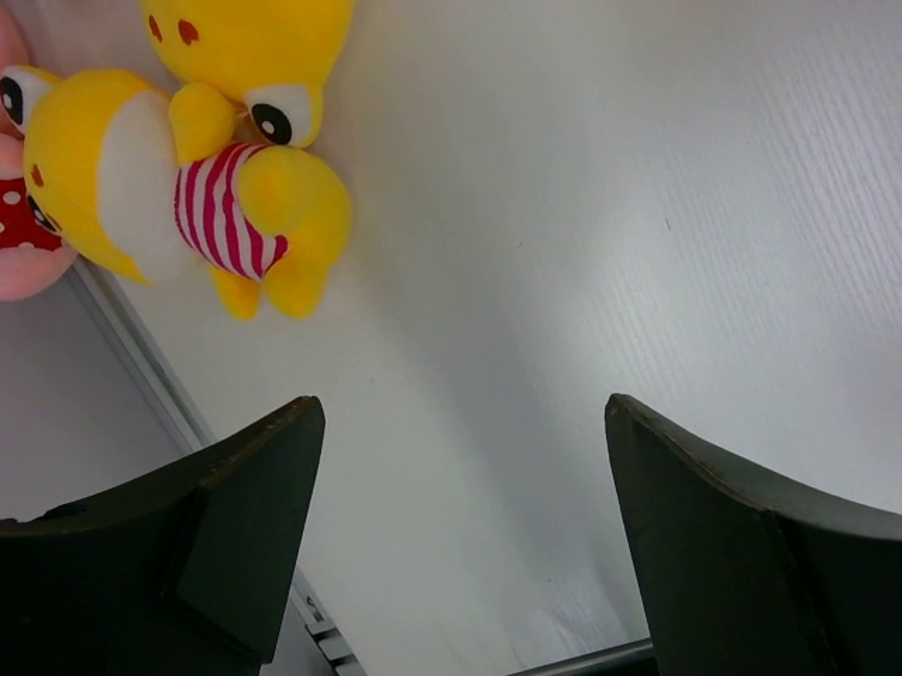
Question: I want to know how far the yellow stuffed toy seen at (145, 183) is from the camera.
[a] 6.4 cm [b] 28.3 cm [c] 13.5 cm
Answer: b

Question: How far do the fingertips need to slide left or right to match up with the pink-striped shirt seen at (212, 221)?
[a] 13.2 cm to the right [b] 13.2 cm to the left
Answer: b

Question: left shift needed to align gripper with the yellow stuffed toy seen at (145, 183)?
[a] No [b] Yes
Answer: b

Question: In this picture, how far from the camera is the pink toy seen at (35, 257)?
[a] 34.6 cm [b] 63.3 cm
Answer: a

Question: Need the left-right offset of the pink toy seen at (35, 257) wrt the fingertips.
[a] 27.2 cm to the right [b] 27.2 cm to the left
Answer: b

